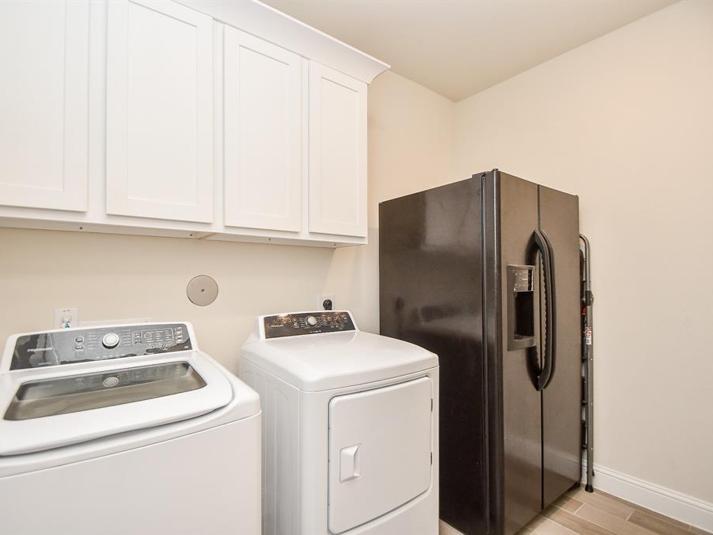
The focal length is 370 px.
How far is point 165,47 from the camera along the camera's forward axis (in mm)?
1374

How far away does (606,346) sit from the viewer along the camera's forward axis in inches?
88.1

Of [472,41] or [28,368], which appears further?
[472,41]

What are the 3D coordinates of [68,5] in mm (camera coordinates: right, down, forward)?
(-947, -863, 1194)

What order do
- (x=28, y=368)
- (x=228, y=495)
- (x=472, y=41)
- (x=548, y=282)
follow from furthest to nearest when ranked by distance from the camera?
(x=472, y=41), (x=548, y=282), (x=28, y=368), (x=228, y=495)

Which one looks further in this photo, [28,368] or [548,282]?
[548,282]

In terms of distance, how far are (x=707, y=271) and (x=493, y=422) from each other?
4.43ft

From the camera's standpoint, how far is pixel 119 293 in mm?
1550

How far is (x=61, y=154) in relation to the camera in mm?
1185

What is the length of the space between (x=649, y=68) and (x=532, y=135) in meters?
0.67

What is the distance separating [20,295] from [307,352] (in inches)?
43.4

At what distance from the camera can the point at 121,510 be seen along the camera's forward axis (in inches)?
33.6

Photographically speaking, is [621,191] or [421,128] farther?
[421,128]

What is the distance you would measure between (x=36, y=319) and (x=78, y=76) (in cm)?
90

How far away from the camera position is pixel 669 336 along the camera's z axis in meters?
2.02

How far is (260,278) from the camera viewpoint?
196cm

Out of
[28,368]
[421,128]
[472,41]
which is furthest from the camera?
[421,128]

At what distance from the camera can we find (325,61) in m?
1.82

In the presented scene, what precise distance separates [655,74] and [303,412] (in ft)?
8.35

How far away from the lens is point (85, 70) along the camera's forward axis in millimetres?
1225

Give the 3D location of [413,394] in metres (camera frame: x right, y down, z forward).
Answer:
(0.23, 0.51, 1.48)

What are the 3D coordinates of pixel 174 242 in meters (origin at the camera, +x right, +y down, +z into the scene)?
(-0.85, -0.12, 1.70)

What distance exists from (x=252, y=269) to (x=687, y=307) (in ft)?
7.45
